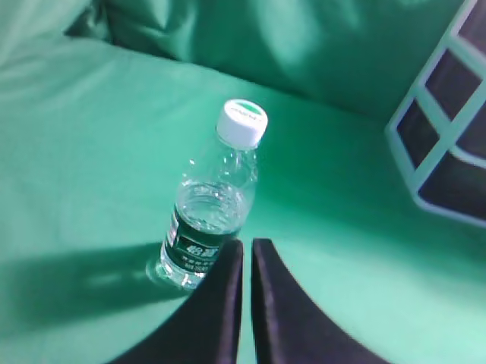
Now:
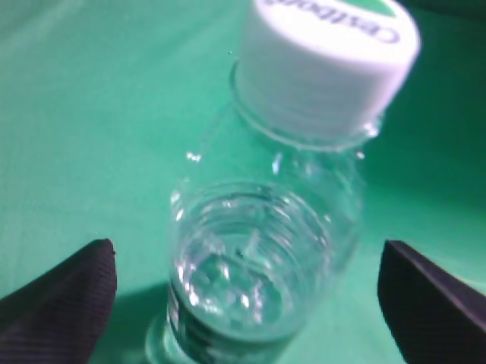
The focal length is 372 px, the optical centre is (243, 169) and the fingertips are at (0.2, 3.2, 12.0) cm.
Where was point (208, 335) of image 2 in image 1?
[191, 237]
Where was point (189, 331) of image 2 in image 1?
[180, 239]
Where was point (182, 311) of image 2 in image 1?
[180, 225]
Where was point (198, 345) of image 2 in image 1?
[182, 249]
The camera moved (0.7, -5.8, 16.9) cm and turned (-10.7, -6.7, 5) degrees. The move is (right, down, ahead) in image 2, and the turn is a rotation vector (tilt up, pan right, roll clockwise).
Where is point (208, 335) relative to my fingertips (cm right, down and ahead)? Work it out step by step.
Same point in image 1: (191, 237)
Lens distortion: small
Without the rotation = (191, 237) rotated by (10.7, 6.7, -5) degrees = (238, 169)
Shift in y = 169 − 335 = -166 px
Pixels from centre = 169 − 169 = 0 px
Depth = (focal length × move down − pixels from centre × move ahead) ÷ shift = (372 × (-5.8) − 0 × 16.9) ÷ (-166) = (-2157.6 − 0) ÷ (-166) = -2157.6 ÷ (-166) = 13.0 cm
Right of the camera = (x − centre x) × depth ÷ focal length = (208 − 243) × 13.0 ÷ 372 = -1.2 cm
Down from the camera = (y − centre y) × depth ÷ focal length = (335 − 169) × 13.0 ÷ 372 = 5.8 cm
From the fingertips = (right, down, depth) − fingertips = (-1.2, 5.8, 13.0) − (0.2, 3.2, 12.0) = (-1.4, 2.6, 1.0) cm
Between the fingers? no
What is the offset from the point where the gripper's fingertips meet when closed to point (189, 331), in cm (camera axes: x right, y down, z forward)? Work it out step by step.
Same point in image 1: (180, 239)
Lens distortion: small
Without the rotation = (180, 239) rotated by (10.7, 6.7, -5) degrees = (228, 171)
Shift in y = 171 − 331 = -160 px
Pixels from centre = 171 − 169 = 2 px
Depth = (focal length × move down − pixels from centre × move ahead) ÷ shift = (372 × (-5.8) − 2 × 16.9) ÷ (-160) = (-2157.6 − 33.8) ÷ (-160) = -2191.4 ÷ (-160) = 13.7 cm
Right of the camera = (x − centre x) × depth ÷ focal length = (189 − 243) × 13.7 ÷ 372 = -2.0 cm
Down from the camera = (y − centre y) × depth ÷ focal length = (331 − 169) × 13.7 ÷ 372 = 6.0 cm
From the fingertips = (right, down, depth) − fingertips = (-2.0, 6.0, 13.7) − (0.2, 3.2, 12.0) = (-2.2, 2.8, 1.7) cm
Between the fingers? no
